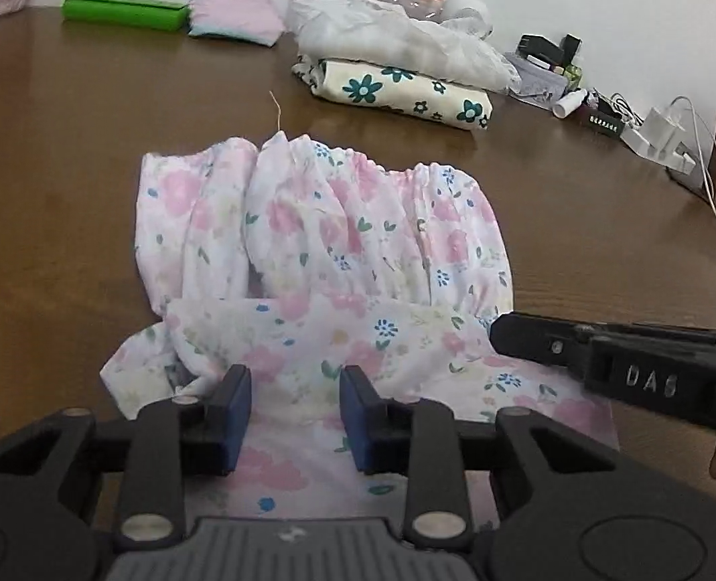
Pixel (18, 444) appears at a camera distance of 7.1 centimeters.
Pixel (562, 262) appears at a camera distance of 34.0 centimeters.
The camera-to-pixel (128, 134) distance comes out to 29.4 centimeters.
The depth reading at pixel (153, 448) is 7.9 centimeters.
